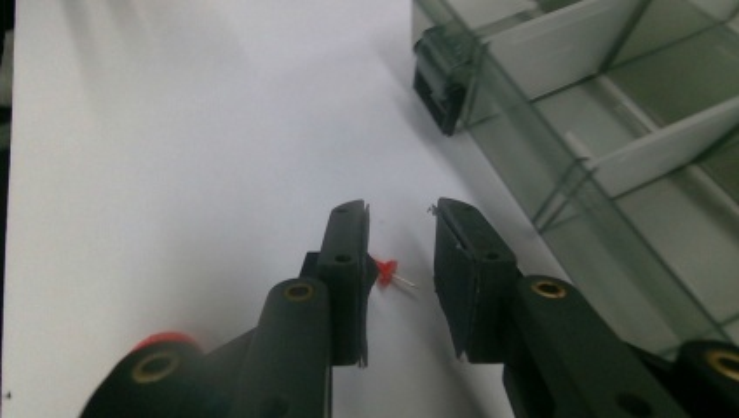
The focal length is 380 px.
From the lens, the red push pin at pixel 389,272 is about 125 mm away.
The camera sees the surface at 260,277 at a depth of 129 mm.
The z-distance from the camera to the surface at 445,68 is 123 mm.
